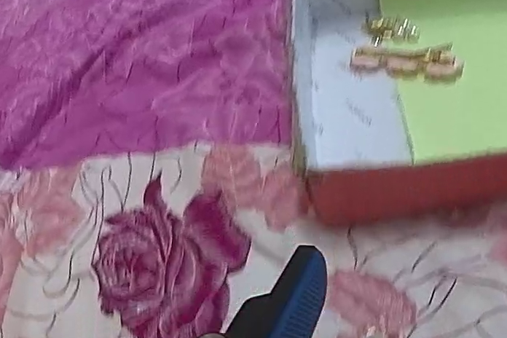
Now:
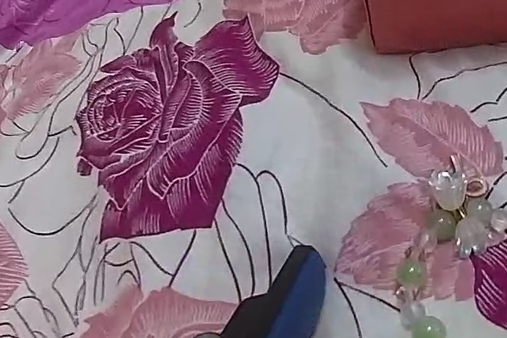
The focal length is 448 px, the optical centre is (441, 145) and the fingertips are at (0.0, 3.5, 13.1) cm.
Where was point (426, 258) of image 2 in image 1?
out of view
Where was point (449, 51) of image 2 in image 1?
[379, 223]
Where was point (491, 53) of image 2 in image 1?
[411, 225]
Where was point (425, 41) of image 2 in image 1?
[359, 219]
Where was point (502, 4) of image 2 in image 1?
[416, 197]
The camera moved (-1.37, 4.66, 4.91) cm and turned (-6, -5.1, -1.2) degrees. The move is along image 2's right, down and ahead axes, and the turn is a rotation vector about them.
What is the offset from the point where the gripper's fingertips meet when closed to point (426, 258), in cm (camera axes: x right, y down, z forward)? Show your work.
Match in image 1: out of view, so can't triangulate
Depth by eye ≈ 10.9 cm
Right of the camera = (x − centre x) × depth ÷ focal length = (426 − 441) × 10.9 ÷ 448 = -0.4 cm
Down from the camera = (y − centre y) × depth ÷ focal length = (258 − 145) × 10.9 ÷ 448 = 2.7 cm
From the fingertips = (right, down, depth) − fingertips = (-0.4, 2.7, 10.9) − (0.0, 3.5, 13.1) = (-0.4, -0.8, -2.2) cm
Between the fingers? maybe
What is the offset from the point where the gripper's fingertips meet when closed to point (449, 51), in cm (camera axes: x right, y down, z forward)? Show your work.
Match in image 1: (379, 223)
Lens distortion: small
Corrected for the turn = (379, 223) rotated by (6, 5.1, 1.2) degrees = (419, 174)
Shift in y = 174 − 51 = 123 px
Pixels from centre = 174 − 145 = 29 px
Depth = (focal length × move down − pixels from centre × move ahead) ÷ shift = (448 × 4.66 − 29 × 4.91) ÷ 123 = (2087.68 − 142.39) ÷ 123 = 1945.29 ÷ 123 = 15.8 cm
Right of the camera = (x − centre x) × depth ÷ focal length = (449 − 441) × 15.8 ÷ 448 = 0.3 cm
Down from the camera = (y − centre y) × depth ÷ focal length = (51 − 145) × 15.8 ÷ 448 = -3.3 cm
From the fingertips = (right, down, depth) − fingertips = (0.3, -3.3, 15.8) − (0.0, 3.5, 13.1) = (0.3, -6.8, 2.7) cm
Between the fingers? no
